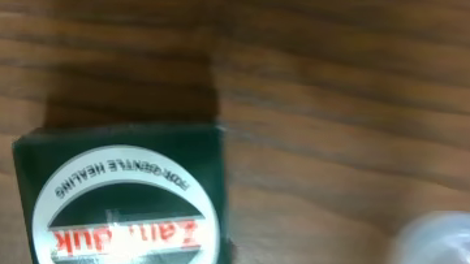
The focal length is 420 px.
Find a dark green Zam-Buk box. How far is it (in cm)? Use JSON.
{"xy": [123, 185], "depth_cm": 12.4}
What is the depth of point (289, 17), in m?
0.141
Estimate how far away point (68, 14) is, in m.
0.141
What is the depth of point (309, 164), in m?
0.150
